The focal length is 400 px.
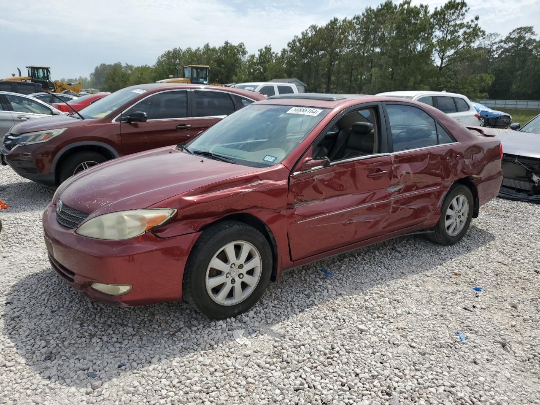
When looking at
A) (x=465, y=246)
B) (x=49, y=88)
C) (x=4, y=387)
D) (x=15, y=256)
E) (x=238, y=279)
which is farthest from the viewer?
(x=49, y=88)

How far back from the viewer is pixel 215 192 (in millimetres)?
2850

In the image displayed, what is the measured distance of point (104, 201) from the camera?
282cm

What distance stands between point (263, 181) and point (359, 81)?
1856 inches

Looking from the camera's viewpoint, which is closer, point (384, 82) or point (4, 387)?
point (4, 387)

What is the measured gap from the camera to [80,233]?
2730 millimetres

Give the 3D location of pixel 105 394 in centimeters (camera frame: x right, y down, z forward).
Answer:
(-96, 112, 233)

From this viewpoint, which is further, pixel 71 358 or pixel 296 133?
pixel 296 133

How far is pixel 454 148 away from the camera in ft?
14.6

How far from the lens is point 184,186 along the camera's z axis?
2834 mm

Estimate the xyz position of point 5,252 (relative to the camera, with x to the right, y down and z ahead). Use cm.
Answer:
(-277, 52, 420)

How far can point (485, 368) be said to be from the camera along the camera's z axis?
2686 millimetres

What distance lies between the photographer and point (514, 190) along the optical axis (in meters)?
7.01

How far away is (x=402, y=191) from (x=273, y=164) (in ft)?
5.01

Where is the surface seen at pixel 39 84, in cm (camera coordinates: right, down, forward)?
(-1335, -685, 2317)

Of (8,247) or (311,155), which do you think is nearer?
(311,155)

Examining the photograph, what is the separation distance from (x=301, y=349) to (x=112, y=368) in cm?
125

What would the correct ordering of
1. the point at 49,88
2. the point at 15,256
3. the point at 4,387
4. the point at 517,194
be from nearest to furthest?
the point at 4,387 → the point at 15,256 → the point at 517,194 → the point at 49,88

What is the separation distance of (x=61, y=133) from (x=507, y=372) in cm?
609

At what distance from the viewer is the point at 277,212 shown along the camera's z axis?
3.12 metres

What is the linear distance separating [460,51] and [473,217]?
1235 inches

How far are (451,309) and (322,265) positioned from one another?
1.25 m

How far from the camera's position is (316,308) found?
3.31 meters
